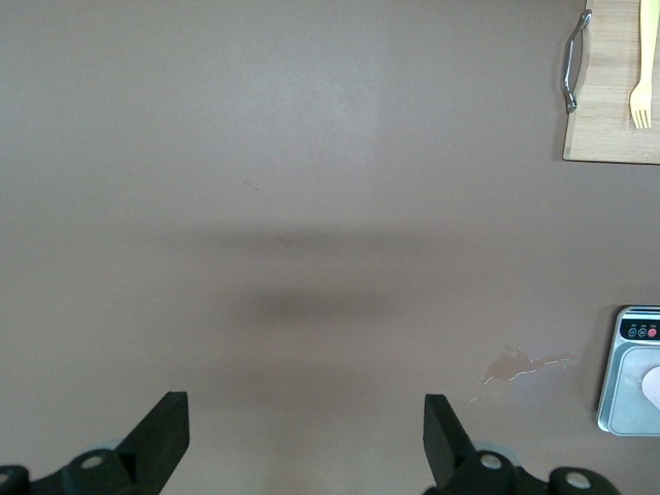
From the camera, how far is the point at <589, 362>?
Roughly 59.7 cm
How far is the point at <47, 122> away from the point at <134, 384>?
Roughly 37.1 cm
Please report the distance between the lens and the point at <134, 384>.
Roughly 58.1 cm
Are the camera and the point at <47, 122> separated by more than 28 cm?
Yes
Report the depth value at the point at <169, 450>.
Roughly 13.4 cm
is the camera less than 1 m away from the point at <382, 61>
Yes
